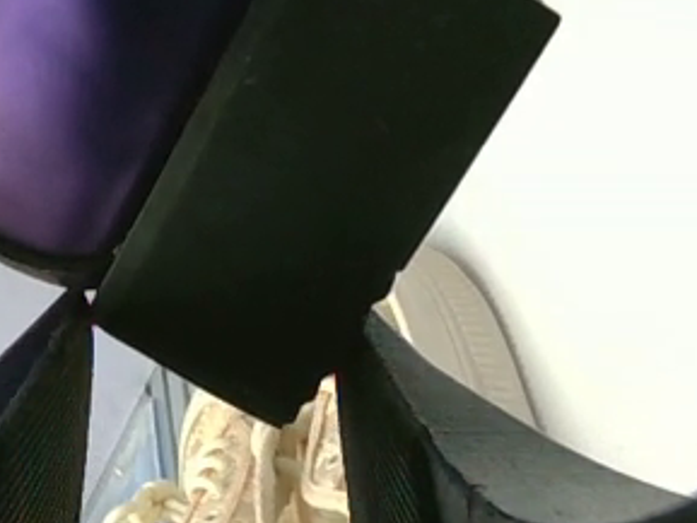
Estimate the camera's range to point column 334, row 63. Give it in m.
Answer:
It's 0.101m away.
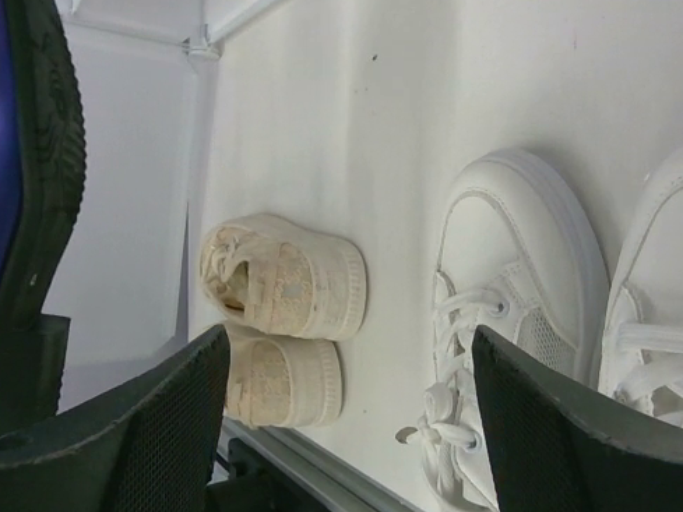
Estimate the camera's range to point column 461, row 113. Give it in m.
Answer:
It's 0.331m away.
